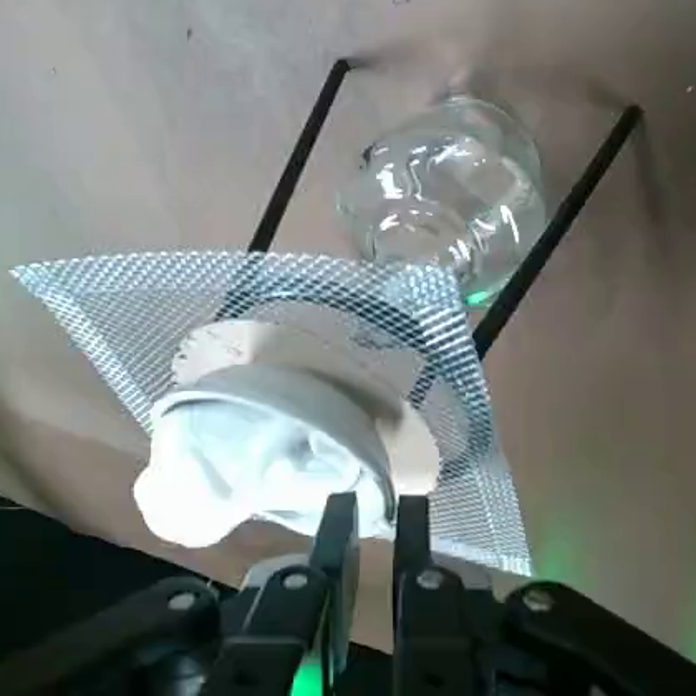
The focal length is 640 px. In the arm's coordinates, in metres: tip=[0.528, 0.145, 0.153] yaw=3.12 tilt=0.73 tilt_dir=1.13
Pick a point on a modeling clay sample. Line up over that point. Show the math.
Modeling clay sample: at (280, 448)
Where the gripper would land: (411, 452)
Error right in the picture ≈ -0.024 m
Error up in the picture ≈ 0.020 m
Picture right, in the arm's axes = (cos(yaw), sin(yaw)) = (cos(3.12), sin(3.12)) = (-1.000, 0.022)
Picture up, in the arm's axes = (-sin(yaw), cos(yaw)) = (-0.022, -1.000)
Move = error right · picture right + error up · picture up = -0.024 · (-1.000, 0.022) + 0.020 · (-0.022, -1.000) = (0.024, -0.021) m
New position = tip + move = (0.528, 0.145) + (0.024, -0.021) = (0.552, 0.124) m
Distance to move = √(0.024² + (-0.021)²) = 0.032 m
Lined up already (within 0.02 m)? 0.032 ≥ 0.02, so no
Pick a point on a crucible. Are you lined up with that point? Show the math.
Crucible: at (222, 456)
Where the gripper would land: (411, 452)
Error right in the picture ≈ -0.037 m
Error up in the picture ≈ 0.018 m
Picture right, in the arm's axes = (cos(yaw), sin(yaw)) = (cos(3.12), sin(3.12)) = (-1.000, 0.022)
Picture up, in the arm's axes = (-sin(yaw), cos(yaw)) = (-0.022, -1.000)
Move = error right · picture right + error up · picture up = -0.037 · (-1.000, 0.022) + 0.018 · (-0.022, -1.000) = (0.037, -0.019) m
New position = tip + move = (0.528, 0.145) + (0.037, -0.019) = (0.565, 0.126) m
Distance to move = √(0.037² + (-0.019)²) = 0.042 m
Lined up (within 0.02 m)? 0.042 ≥ 0.02, so no
